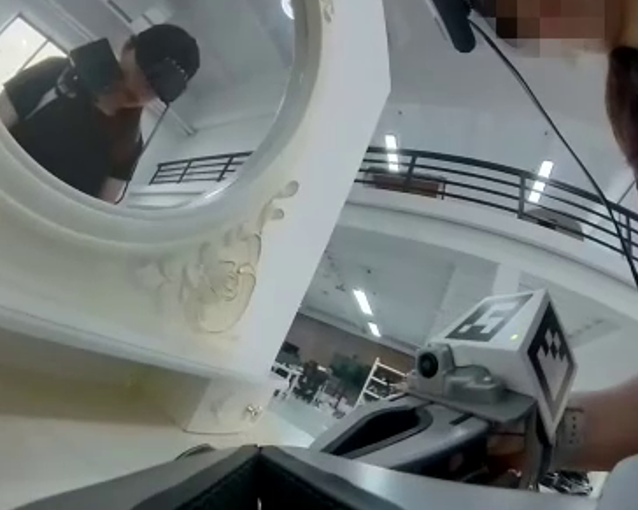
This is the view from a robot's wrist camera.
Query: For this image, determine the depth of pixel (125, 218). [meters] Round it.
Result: That's 0.23 meters.
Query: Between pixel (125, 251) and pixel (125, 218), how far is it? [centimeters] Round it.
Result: Somewhere around 4 centimeters.
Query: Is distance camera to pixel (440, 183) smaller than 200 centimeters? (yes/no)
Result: no
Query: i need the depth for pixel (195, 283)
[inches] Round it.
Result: Estimated at 13 inches.
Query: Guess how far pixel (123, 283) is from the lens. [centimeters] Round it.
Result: Roughly 24 centimeters from the viewpoint.
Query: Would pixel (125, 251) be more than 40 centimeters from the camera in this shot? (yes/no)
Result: no
